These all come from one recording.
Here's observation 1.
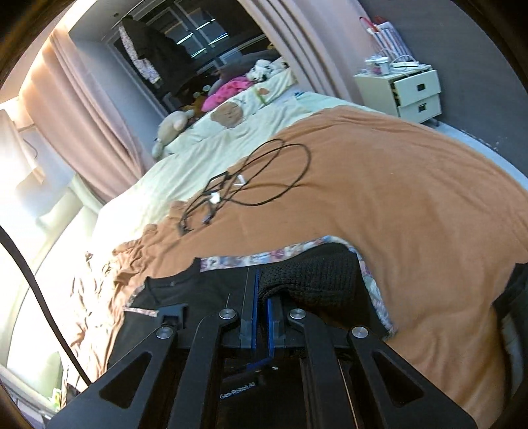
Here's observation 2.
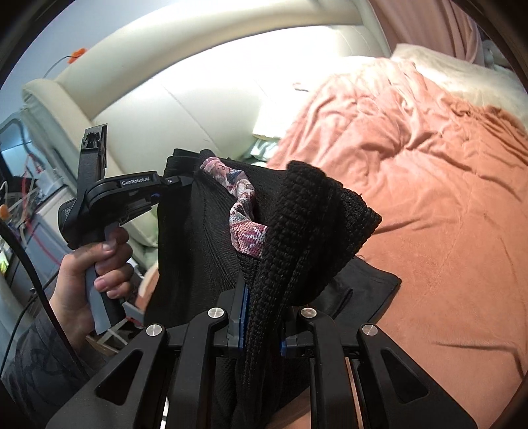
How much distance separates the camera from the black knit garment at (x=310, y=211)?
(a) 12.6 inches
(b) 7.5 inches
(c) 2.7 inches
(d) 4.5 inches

c

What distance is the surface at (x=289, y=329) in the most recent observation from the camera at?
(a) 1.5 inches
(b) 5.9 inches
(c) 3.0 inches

c

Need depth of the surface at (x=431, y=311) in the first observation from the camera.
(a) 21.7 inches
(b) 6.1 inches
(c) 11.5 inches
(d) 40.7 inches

b

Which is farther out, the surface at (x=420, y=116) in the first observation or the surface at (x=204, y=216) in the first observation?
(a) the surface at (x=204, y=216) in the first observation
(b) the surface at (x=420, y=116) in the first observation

b

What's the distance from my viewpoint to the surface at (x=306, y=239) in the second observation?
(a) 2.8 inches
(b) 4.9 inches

a

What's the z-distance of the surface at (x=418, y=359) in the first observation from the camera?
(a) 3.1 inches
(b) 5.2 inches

b

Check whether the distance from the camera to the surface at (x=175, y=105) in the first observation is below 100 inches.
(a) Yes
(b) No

a

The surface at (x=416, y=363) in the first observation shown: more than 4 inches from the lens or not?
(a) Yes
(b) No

a

